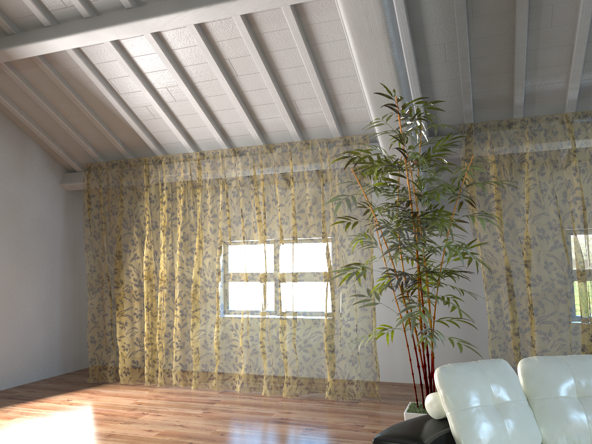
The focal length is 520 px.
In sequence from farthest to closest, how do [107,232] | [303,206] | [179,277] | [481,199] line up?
1. [107,232]
2. [179,277]
3. [303,206]
4. [481,199]

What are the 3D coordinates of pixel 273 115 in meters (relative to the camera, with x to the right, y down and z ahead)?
(-0.23, -1.08, 5.28)

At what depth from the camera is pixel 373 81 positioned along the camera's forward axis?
3.92 metres

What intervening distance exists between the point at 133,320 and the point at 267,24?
510 inches

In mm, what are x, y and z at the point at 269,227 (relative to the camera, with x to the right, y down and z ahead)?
(-707, 141, 13934)

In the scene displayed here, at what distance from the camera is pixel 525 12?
382 centimetres

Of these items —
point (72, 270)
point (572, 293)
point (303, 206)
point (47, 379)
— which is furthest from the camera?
point (303, 206)

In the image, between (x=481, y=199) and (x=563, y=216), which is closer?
(x=563, y=216)

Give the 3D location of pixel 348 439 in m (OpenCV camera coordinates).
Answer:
(0.39, 1.61, 3.87)

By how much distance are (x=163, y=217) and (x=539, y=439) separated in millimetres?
22229

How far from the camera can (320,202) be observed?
43.5ft

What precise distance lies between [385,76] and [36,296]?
15.8 ft

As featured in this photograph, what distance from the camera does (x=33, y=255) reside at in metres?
6.17

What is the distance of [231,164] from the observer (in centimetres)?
1433

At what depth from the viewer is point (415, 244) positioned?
12.2 feet

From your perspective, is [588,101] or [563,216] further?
[563,216]

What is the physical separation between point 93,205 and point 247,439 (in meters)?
14.1

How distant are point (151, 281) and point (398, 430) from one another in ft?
73.1

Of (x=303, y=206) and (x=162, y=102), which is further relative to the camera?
(x=303, y=206)

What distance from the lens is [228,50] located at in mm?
4615

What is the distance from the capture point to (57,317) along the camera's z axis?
21.2ft

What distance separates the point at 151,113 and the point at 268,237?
8.54 metres

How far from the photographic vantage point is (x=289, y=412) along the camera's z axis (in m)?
4.60
